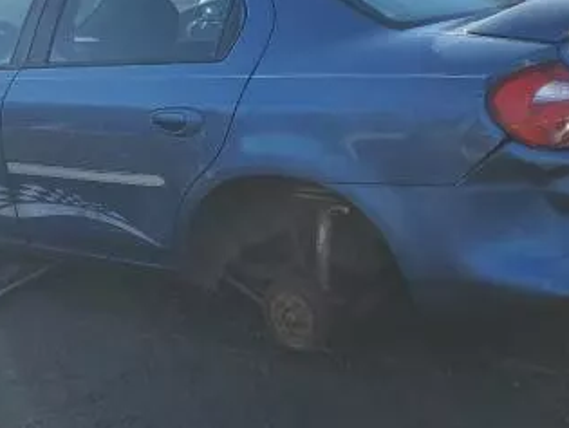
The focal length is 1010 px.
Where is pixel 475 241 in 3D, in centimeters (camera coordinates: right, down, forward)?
(57, 8, 309)

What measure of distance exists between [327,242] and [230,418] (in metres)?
0.66

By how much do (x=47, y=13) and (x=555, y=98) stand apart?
205 centimetres

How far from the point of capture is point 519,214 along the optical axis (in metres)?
3.03

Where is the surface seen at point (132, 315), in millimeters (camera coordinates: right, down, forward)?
(-632, 420, 4211)

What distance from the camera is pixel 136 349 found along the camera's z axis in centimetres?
390

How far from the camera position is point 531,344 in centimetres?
374

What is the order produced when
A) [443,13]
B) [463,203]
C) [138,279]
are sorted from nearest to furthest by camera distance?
[463,203] → [443,13] → [138,279]

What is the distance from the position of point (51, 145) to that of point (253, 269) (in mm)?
928

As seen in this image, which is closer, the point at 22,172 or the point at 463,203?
the point at 463,203

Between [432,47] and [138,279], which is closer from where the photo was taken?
[432,47]

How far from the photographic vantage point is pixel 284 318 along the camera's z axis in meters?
3.61

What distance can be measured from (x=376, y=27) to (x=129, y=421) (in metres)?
1.54

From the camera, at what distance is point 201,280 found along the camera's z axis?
373 cm

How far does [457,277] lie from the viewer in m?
3.16

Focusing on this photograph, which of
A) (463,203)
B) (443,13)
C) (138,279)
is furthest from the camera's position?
(138,279)

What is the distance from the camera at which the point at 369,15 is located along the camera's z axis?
337cm

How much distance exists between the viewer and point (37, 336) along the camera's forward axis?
4.04 m

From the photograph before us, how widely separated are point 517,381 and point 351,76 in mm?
1190

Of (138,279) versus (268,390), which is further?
(138,279)

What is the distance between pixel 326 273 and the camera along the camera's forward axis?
346cm

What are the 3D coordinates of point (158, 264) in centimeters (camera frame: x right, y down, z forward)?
(-47, 19, 378)

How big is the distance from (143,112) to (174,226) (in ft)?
1.39
